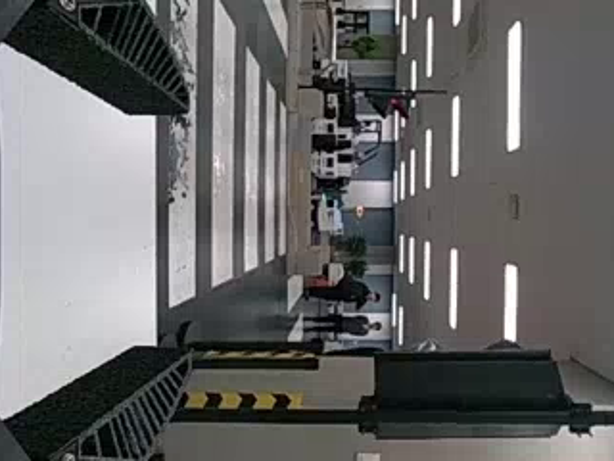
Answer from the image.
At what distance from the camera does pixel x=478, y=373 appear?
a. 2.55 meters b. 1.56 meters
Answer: b
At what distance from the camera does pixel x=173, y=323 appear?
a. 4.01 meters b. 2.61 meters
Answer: b
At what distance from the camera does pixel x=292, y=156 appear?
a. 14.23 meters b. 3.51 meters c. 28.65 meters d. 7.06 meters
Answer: d
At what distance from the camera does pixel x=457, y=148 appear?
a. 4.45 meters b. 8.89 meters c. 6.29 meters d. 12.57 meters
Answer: c
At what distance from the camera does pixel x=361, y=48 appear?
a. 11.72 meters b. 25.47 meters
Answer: a
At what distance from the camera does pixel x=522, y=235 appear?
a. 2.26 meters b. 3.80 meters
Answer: b
